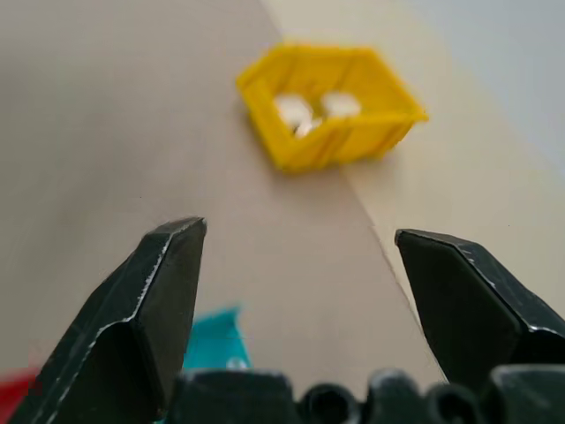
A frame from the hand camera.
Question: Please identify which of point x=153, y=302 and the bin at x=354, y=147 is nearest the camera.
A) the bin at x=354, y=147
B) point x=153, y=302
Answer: B

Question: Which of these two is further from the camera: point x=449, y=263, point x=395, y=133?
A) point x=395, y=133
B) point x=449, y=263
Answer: A

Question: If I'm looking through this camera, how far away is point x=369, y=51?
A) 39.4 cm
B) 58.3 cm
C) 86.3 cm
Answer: A

